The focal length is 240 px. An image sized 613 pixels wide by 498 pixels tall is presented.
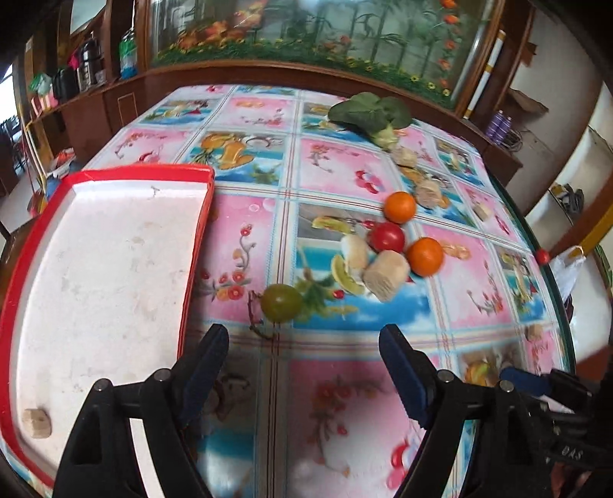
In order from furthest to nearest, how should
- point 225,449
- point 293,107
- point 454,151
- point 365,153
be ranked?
point 454,151
point 293,107
point 365,153
point 225,449

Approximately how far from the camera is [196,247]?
14.5 cm

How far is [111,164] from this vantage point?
21.4 centimetres

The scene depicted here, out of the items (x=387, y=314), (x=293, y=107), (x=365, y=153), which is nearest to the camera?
(x=387, y=314)

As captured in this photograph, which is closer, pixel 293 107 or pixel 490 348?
pixel 490 348

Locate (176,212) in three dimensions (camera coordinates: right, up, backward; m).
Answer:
(-0.115, 0.047, -0.190)

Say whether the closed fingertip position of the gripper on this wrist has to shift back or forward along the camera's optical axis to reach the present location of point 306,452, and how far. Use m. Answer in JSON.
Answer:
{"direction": "back", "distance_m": 0.020}

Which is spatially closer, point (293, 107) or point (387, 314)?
point (387, 314)

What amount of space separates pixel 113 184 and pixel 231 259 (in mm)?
167

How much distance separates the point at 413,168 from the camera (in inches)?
12.79

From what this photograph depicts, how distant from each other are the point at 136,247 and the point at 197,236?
0.226ft

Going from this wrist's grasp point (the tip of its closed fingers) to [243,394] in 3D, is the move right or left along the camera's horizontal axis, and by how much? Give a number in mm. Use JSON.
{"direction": "left", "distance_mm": 37}

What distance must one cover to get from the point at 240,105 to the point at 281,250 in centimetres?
33.0

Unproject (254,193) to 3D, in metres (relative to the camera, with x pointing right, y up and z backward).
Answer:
(-0.048, 0.070, -0.222)

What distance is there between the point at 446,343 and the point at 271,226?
18.5 cm

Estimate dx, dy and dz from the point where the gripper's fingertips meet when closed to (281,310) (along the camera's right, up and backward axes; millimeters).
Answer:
(-14, 6, -16)

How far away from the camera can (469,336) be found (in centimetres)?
17.4

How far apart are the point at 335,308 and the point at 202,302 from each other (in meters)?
0.10

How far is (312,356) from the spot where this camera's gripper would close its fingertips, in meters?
0.03

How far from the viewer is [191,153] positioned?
0.818 ft

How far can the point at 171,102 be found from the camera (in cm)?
33.3

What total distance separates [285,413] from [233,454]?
43mm

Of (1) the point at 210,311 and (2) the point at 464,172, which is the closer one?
(1) the point at 210,311

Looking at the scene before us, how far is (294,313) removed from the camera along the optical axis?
0.490 ft

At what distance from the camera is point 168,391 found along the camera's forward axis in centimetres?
6.2

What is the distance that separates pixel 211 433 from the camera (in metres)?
0.11

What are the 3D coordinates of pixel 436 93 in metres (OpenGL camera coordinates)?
(0.737, 0.941, -0.884)
